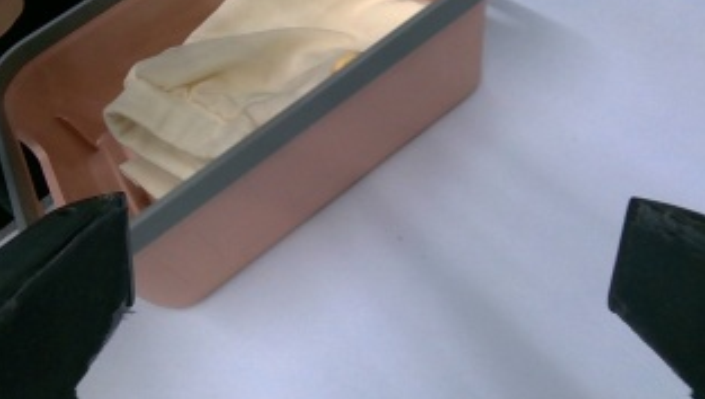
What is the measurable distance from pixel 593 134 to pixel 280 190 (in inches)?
6.82

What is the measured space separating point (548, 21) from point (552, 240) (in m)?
0.159

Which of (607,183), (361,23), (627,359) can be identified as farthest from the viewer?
(361,23)

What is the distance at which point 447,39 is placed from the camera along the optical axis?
9.85 inches

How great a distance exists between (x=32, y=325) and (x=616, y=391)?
0.221 meters

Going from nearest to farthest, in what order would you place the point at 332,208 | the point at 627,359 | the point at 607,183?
1. the point at 627,359
2. the point at 607,183
3. the point at 332,208

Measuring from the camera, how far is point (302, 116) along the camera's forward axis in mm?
216

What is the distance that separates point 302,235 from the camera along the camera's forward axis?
0.283 metres

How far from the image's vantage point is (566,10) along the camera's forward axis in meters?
0.326

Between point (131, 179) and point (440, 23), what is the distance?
19.9cm

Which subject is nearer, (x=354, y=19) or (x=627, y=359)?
(x=627, y=359)

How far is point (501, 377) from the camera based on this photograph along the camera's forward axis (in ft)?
0.734

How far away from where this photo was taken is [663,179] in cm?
25.2

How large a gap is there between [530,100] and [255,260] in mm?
188

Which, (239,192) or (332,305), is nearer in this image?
(239,192)

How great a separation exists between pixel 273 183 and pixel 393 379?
10.8 centimetres

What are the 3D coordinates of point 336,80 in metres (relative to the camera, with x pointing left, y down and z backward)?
(0.007, -0.053, -0.216)

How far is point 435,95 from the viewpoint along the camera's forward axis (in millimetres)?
280

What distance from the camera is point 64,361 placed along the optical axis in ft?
0.217

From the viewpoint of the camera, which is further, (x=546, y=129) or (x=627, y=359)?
(x=546, y=129)

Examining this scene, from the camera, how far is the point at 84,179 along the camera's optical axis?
313mm

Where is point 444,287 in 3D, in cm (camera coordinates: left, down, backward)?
(-4.5, 4.3, -25.0)

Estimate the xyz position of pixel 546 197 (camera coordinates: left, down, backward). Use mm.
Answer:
(-100, -2, -262)
